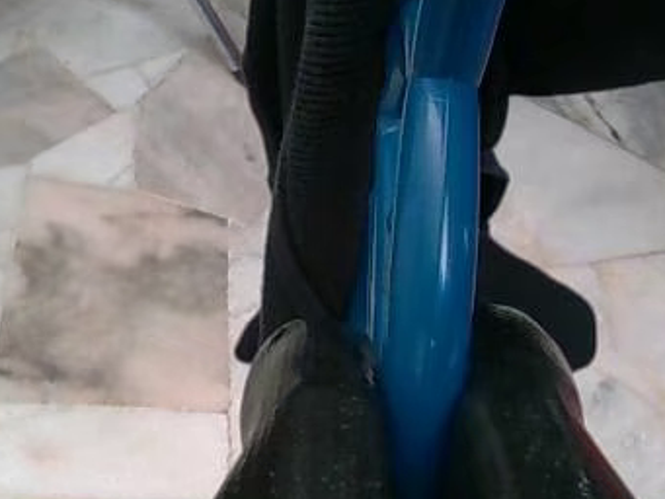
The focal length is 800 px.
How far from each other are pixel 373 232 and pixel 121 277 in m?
0.992

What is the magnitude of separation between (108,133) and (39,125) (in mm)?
113

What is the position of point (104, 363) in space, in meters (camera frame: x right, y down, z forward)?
(-0.283, 0.143, 0.978)

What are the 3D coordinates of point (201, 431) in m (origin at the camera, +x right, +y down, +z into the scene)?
(-0.152, 0.214, 0.913)

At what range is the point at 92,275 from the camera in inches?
41.53

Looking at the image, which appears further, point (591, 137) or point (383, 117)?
point (591, 137)

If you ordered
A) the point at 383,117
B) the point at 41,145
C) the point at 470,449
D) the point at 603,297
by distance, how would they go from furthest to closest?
the point at 41,145, the point at 603,297, the point at 383,117, the point at 470,449

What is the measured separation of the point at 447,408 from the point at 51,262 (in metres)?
1.074

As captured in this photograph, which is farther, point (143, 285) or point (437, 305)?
point (143, 285)

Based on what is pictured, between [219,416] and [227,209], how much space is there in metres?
0.305

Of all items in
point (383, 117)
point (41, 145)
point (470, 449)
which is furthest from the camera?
point (41, 145)

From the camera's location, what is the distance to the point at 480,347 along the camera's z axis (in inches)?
3.16

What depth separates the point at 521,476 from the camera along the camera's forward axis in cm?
6.1

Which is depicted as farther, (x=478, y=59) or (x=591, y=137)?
(x=591, y=137)

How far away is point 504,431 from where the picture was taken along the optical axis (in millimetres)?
66

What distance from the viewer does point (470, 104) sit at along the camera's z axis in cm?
8.6

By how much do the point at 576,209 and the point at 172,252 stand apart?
0.541 meters

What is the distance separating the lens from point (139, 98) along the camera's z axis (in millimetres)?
1236

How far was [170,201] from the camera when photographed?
1113 millimetres

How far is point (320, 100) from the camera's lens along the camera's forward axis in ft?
0.345

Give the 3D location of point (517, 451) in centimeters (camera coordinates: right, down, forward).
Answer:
(1.5, 1.7, 6.4)

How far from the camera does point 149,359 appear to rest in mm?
975

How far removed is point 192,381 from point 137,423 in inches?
3.19
